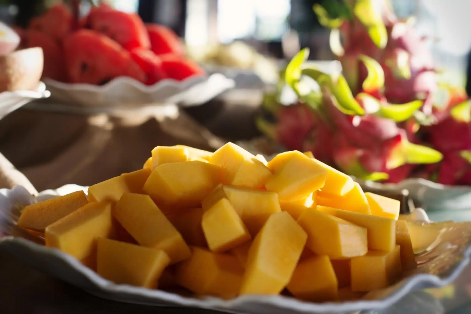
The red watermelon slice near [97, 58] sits 87.5 centimetres from the camera.
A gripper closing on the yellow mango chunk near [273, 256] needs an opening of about 3.3 centimetres.
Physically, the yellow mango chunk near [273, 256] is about 5.9 centimetres in length.
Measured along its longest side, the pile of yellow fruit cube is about 29.0 centimetres.
